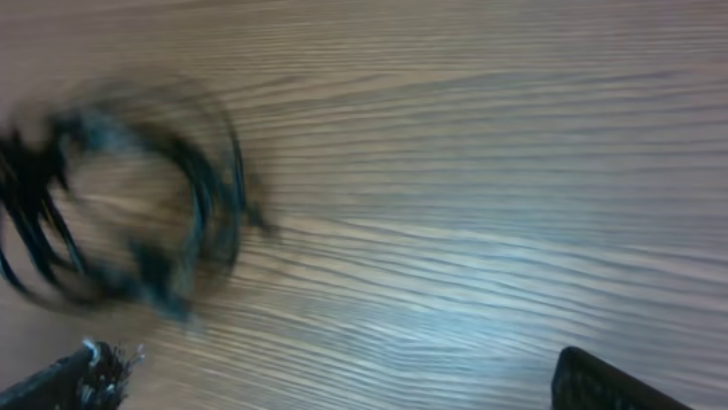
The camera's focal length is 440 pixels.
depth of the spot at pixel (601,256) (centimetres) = 26.0
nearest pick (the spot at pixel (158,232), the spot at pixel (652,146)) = spot at pixel (652,146)
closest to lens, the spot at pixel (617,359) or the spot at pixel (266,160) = spot at pixel (617,359)
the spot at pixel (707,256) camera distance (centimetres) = 24.8
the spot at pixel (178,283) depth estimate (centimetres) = 31.9
